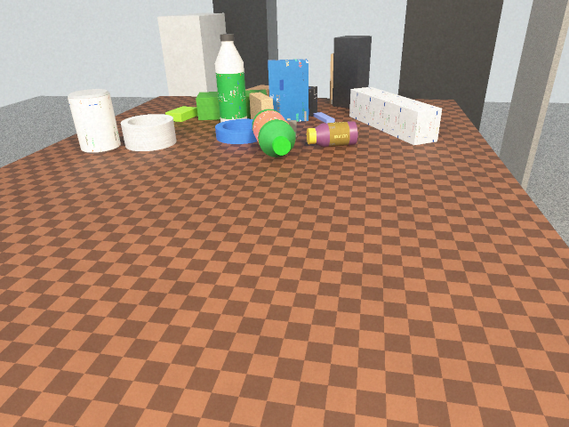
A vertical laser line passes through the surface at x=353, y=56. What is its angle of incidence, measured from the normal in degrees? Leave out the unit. 89
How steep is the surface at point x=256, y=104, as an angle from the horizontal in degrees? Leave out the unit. 90
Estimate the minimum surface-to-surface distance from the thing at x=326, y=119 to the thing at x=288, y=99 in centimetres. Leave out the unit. 2
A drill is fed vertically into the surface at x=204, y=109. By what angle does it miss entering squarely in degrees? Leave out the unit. 90
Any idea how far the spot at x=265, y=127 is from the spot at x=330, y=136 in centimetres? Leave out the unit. 13
